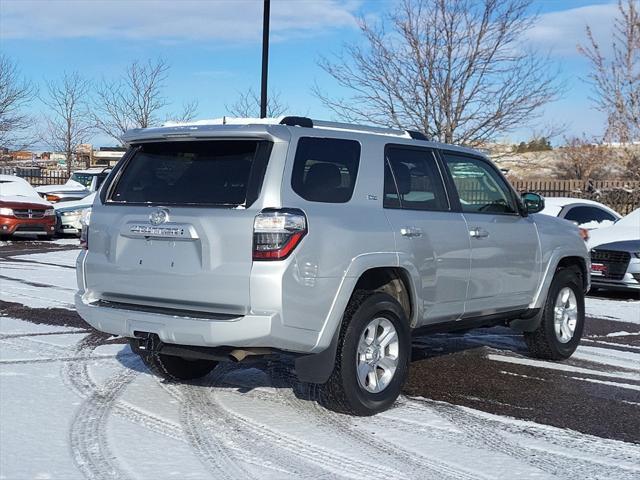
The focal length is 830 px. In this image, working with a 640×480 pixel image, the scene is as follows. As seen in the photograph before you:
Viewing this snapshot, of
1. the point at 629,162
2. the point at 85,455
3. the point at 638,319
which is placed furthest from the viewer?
the point at 629,162

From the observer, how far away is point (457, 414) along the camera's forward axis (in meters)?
5.67

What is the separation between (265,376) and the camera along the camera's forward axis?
6664mm

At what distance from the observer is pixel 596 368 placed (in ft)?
24.2

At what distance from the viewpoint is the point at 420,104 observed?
2178cm

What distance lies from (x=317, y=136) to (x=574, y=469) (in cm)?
260

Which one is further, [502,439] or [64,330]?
[64,330]

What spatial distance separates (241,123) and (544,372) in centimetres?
351

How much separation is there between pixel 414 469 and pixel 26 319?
5.79 metres

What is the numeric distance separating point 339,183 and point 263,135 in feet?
2.12

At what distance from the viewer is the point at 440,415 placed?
5.62 meters

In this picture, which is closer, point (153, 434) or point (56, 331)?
point (153, 434)

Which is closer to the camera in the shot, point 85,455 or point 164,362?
point 85,455

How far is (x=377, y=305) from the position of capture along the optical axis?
556cm

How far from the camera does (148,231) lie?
536cm

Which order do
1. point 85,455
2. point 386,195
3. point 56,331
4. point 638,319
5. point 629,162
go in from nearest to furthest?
point 85,455 < point 386,195 < point 56,331 < point 638,319 < point 629,162

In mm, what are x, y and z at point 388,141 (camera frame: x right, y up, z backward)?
(500, 719, -6074)

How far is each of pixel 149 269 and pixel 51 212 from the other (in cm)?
1605

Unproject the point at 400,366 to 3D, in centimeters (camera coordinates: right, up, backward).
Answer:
(56, -88, -579)

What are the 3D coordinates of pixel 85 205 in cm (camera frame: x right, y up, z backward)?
(-618, 91, -2194)

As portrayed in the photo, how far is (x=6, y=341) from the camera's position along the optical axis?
304 inches

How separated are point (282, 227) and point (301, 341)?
0.72 metres

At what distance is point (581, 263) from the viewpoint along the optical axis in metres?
8.11
